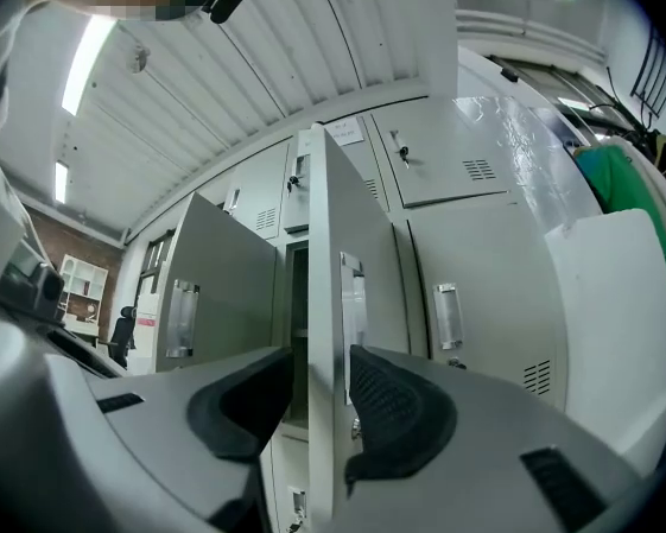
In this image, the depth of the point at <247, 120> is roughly 130 cm.
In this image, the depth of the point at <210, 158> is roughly 161 cm.
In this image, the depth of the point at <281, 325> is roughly 38 cm.
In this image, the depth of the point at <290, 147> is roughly 58 cm.
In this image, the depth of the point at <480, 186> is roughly 32 cm.
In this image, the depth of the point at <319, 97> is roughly 119 cm.
